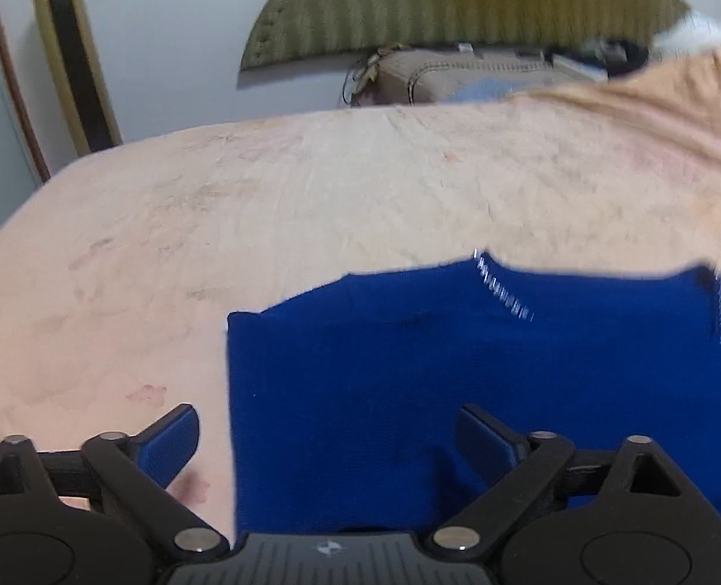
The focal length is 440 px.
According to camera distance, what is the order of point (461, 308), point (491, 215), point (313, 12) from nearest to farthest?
point (461, 308), point (491, 215), point (313, 12)

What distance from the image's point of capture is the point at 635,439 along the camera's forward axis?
90 millimetres

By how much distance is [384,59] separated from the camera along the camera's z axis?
1.147 meters

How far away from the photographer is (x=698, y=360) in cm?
20.2

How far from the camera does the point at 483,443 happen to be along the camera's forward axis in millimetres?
119

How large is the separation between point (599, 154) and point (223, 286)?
428 millimetres

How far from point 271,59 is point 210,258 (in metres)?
1.092

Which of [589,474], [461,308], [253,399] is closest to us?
[589,474]

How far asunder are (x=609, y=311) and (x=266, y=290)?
0.222 m

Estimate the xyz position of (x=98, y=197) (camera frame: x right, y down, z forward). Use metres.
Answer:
(-0.305, -0.115, 0.444)

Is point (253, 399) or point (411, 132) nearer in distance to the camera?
point (253, 399)

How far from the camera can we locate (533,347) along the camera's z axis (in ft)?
0.720

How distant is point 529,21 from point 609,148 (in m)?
1.150

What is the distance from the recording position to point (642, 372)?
0.657 feet

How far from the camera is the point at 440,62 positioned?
101.5 centimetres

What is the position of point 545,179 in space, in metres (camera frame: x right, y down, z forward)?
(0.181, -0.110, 0.393)

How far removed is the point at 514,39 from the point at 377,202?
1330mm

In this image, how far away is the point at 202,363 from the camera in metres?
0.238

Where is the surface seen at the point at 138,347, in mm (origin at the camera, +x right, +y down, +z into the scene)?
(-138, 34, 248)

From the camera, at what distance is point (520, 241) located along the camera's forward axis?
31.2cm

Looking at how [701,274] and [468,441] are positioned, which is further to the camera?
[701,274]

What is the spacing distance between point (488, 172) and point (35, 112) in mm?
1416
